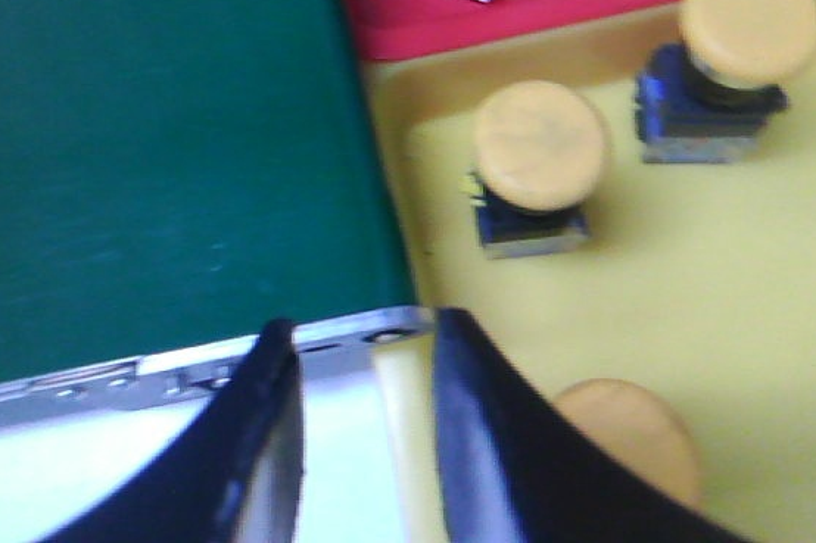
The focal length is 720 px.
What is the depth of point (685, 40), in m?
0.218
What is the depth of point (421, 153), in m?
0.285
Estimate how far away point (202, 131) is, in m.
0.223
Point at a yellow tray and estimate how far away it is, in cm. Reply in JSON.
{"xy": [695, 296], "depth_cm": 25.5}
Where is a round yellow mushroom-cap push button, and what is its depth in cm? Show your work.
Position in the image: (542, 137)
Endpoints: (476, 146), (607, 146)
Apparent size = 607 − 476 = 131 px
Actual size ≈ 3.5 cm
Depth = focal length × actual size ÷ apparent size = 720 × 3.5 ÷ 131 = 19.2 cm
